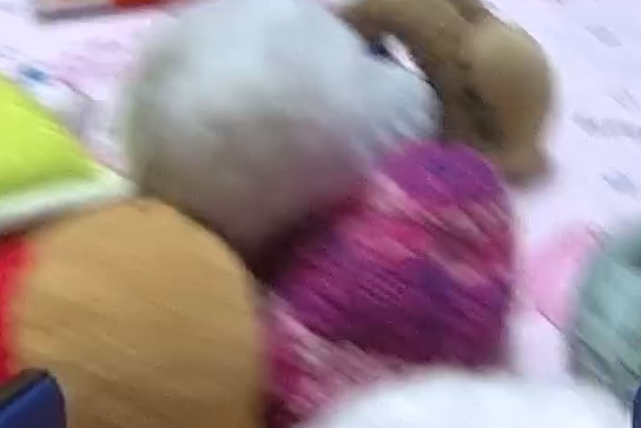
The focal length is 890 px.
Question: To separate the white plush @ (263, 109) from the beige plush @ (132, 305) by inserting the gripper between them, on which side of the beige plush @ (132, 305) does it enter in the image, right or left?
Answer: Right.

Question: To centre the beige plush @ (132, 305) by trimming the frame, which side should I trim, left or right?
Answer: Right.

